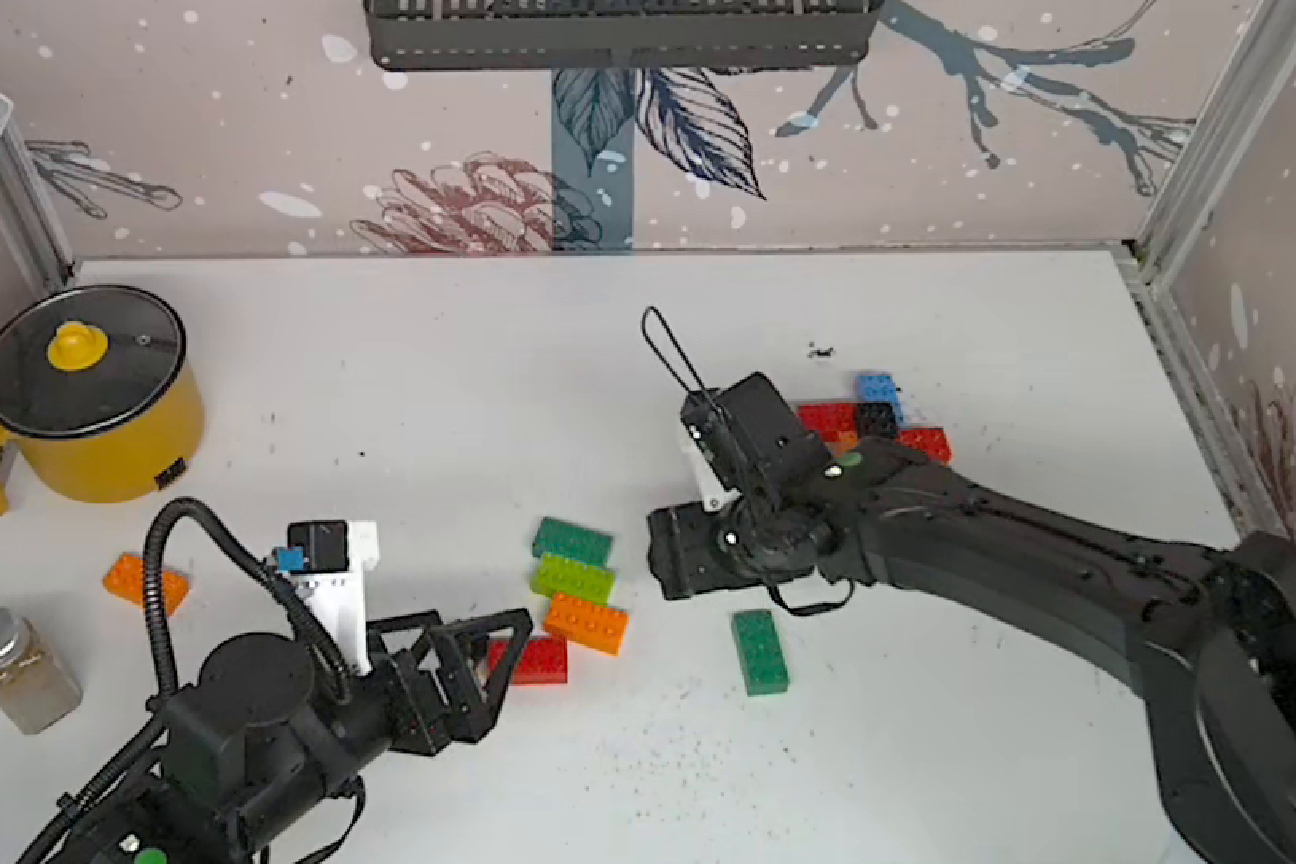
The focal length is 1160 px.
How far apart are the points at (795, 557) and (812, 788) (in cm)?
29.0
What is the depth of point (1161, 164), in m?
1.195
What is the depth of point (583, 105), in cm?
114.6
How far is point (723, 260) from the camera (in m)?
1.255
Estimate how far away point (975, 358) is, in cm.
115.6
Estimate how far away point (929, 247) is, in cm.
127.6
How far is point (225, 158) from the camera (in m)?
1.170
